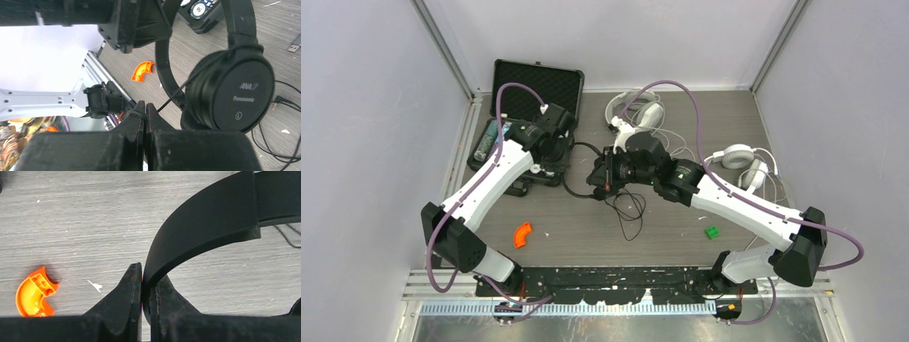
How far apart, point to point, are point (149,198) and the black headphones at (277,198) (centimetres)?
about 24.5 cm
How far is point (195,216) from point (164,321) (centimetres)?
about 3.6 cm
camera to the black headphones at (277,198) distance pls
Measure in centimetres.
about 7.6 cm
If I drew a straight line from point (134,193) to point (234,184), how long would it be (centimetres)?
about 23.4 cm
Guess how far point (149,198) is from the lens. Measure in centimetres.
about 31.3 cm
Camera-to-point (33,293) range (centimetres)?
about 34.8 cm
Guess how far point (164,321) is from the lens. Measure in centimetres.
about 7.6 cm
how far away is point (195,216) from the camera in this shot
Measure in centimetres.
about 9.2 cm
